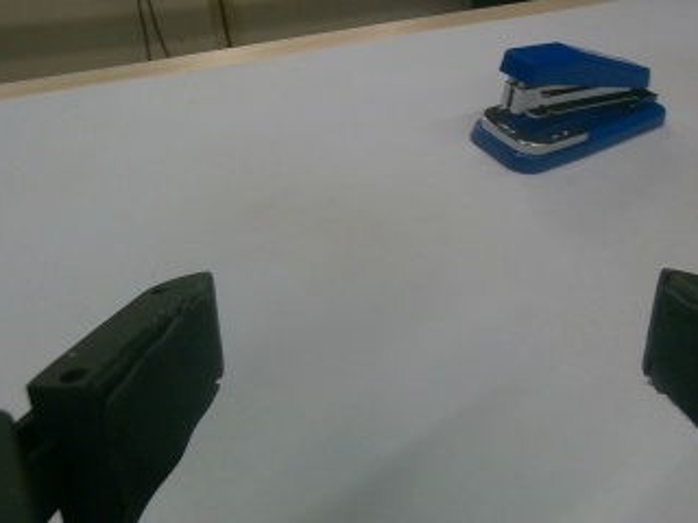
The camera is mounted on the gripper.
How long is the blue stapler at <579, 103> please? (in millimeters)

113 millimeters

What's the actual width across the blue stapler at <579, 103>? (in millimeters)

68 millimeters

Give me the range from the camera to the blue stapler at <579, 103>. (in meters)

0.284 meters

